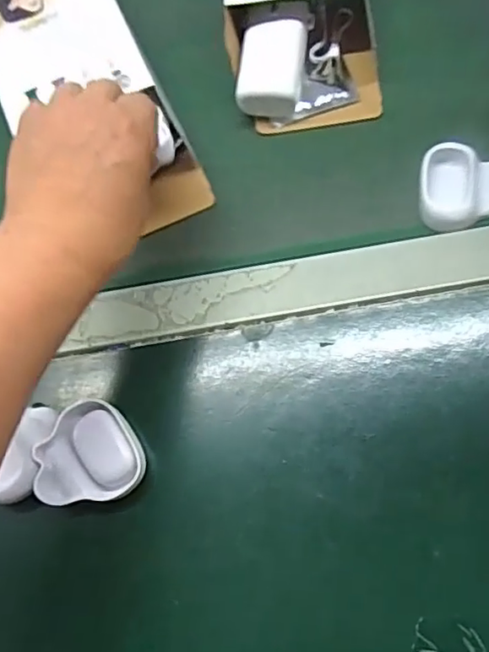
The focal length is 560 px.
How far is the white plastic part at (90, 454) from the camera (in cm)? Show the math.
Edge pixels: (33, 454), (145, 454)
Physical size ≈ 7.0 cm
Apparent size = 145 − 33 = 112 px
Distance from the camera = focal length × physical size / apparent size = 560 × 7.0 / 112 = 35.0 cm
